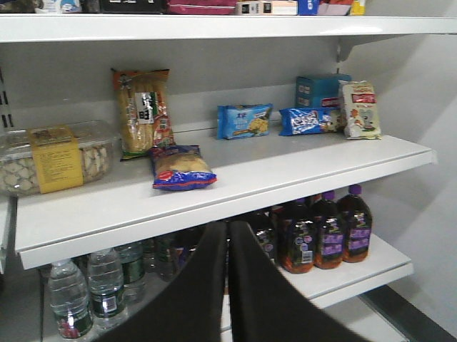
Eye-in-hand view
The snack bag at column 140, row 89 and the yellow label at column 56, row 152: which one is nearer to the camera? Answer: The yellow label.
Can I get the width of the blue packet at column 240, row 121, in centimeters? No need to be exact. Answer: 9 centimeters.
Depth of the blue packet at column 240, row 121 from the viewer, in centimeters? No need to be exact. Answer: 90 centimeters.
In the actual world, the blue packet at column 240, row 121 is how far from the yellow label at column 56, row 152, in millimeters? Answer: 444 millimeters.
